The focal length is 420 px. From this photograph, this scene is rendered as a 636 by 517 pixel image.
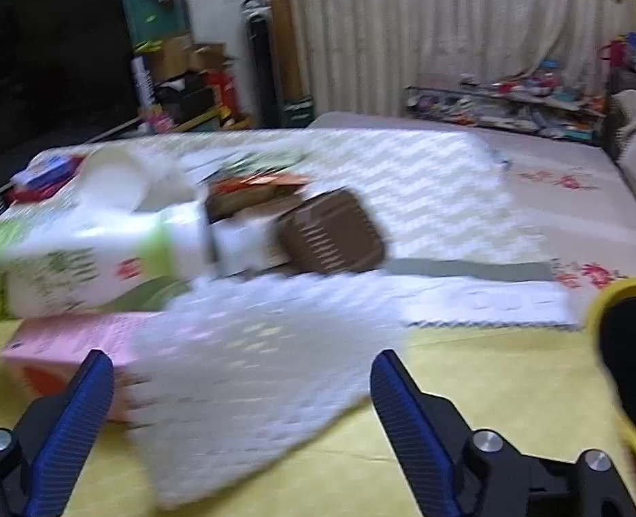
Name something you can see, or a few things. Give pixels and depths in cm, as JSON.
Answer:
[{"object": "green bottle", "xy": [60, 269], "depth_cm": 17.7}]

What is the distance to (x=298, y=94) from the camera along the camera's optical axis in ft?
8.973

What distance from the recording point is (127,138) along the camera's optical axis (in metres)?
1.781

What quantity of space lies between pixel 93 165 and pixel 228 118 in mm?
2196

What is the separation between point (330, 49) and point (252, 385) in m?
2.869

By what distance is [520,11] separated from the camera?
2.087 meters

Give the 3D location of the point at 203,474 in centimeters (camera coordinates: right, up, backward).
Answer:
(-4.5, -9.1, -15.5)

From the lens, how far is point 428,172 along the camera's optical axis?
41.8 centimetres

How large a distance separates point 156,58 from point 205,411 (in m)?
2.127

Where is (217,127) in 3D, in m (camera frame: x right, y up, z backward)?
(-0.535, 0.719, -2.164)

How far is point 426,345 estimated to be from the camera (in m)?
0.240

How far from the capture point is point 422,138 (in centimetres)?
46.4

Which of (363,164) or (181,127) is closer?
(363,164)

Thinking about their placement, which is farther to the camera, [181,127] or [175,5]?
[175,5]

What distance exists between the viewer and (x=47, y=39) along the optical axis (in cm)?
131.7

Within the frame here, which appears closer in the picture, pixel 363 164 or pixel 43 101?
pixel 363 164

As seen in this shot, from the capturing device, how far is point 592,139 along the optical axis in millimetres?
1984

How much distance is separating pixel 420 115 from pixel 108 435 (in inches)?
99.75
